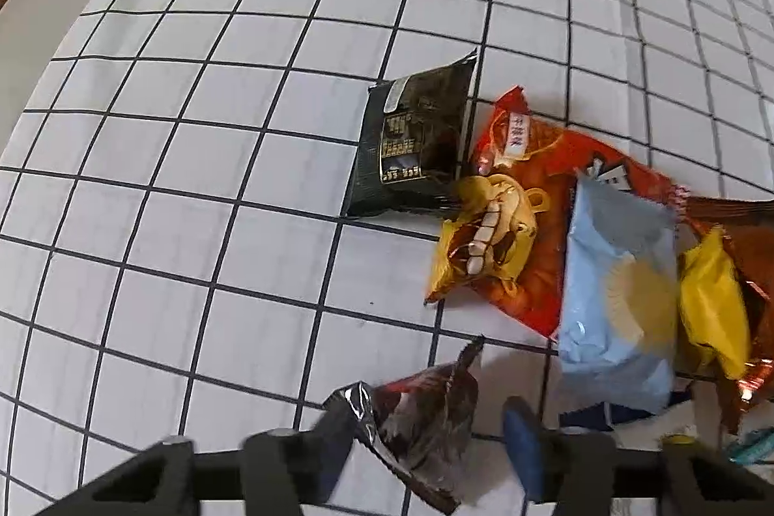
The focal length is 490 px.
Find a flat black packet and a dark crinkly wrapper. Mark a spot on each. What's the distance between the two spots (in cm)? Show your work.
Flat black packet: pixel (418, 144), depth: about 17.4 cm
Dark crinkly wrapper: pixel (427, 431), depth: about 14.1 cm
Difference across the image: about 9.5 cm
Depth difference = 17.4 - 14.1 = 3.3 cm
Straight-line distance = sqrt(difference across the image^2 + depth difference^2) = sqrt(9.5^2 + 3.3^2) = 10.1 cm
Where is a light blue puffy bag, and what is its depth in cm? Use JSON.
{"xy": [616, 302], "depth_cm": 16.0}
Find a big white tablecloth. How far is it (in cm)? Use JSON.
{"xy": [186, 223], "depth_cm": 19.5}
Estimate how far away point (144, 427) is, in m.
0.17
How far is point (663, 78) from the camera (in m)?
0.24
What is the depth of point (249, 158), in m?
0.21
